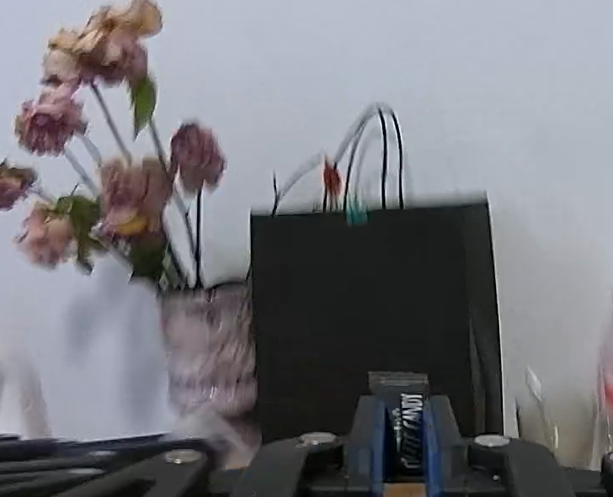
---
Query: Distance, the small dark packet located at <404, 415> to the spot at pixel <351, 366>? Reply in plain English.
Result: Going straight from the small dark packet located at <404, 415> to the spot at pixel <351, 366> covers 510 mm.
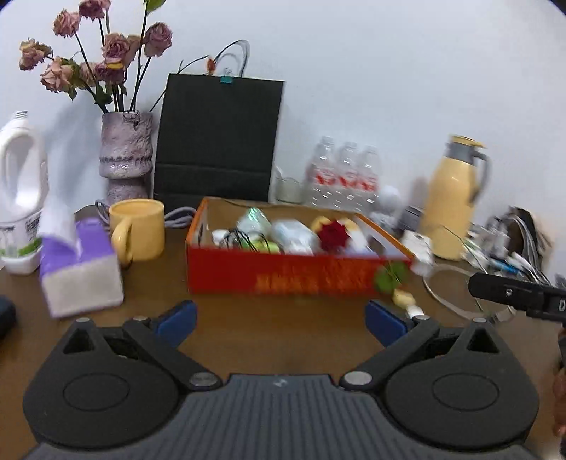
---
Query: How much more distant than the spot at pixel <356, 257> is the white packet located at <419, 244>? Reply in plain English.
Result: The additional distance from the camera to the white packet located at <419, 244>, beyond the spot at pixel <356, 257>, is 192 mm.
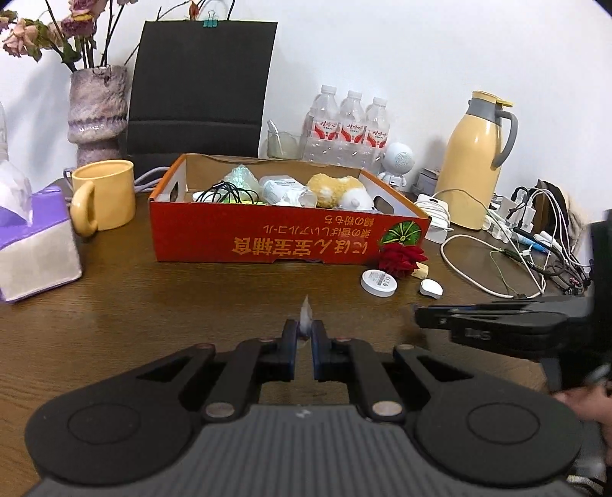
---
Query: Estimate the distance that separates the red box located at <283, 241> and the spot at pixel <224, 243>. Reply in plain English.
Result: Measured in 3D, the distance from the red box located at <283, 241> to the spot at pixel <224, 243> is 63 mm.
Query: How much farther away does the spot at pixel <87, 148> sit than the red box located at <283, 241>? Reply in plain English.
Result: The depth offset of the spot at pixel <87, 148> relative to the red box located at <283, 241> is 98 mm.
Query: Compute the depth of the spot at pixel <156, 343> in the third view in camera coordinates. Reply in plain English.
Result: Looking through the camera, the spot at pixel <156, 343> in the third view is about 195 mm away.
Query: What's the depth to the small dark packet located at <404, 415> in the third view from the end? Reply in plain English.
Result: From where the picture was taken, the small dark packet located at <404, 415> in the third view from the end is about 127 mm away.
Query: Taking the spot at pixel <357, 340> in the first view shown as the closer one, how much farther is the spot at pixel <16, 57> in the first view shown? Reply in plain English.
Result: Along the viewing axis, the spot at pixel <16, 57> in the first view shown lies beyond the spot at pixel <357, 340> in the first view shown by 423 mm.
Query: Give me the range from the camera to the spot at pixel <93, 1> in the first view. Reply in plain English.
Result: The spot at pixel <93, 1> in the first view sits 937 mm from the camera.
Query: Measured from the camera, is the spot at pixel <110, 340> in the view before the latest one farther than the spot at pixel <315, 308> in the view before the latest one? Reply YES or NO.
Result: NO
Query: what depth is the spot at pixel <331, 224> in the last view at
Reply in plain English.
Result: The camera sees the spot at pixel <331, 224> in the last view at a depth of 304 mm.
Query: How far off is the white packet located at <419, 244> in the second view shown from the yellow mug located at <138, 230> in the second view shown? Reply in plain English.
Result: The direct distance between the yellow mug located at <138, 230> in the second view shown and the white packet located at <419, 244> in the second view shown works out to 552 mm.
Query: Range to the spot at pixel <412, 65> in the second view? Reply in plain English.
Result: The distance from the camera to the spot at pixel <412, 65> in the second view comes out to 593 mm.
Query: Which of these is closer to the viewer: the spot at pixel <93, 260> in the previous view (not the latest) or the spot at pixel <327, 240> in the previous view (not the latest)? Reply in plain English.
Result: Depth-wise, of the spot at pixel <93, 260> in the previous view (not the latest) and the spot at pixel <327, 240> in the previous view (not the latest), the nearer is the spot at pixel <93, 260> in the previous view (not the latest).
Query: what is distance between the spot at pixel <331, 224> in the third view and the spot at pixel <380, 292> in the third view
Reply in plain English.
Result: A straight line from the spot at pixel <331, 224> in the third view to the spot at pixel <380, 292> in the third view would be 89 mm long.
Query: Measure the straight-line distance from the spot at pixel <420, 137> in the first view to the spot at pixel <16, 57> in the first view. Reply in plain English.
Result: Measured in 3D, the distance from the spot at pixel <420, 137> in the first view to the spot at pixel <16, 57> in the first view is 803 mm.
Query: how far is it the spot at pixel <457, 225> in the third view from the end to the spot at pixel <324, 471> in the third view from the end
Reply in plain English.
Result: The estimated distance from the spot at pixel <324, 471> in the third view from the end to the spot at pixel <457, 225> in the third view from the end is 486 mm.
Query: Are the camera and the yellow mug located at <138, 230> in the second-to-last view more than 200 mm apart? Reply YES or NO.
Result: YES
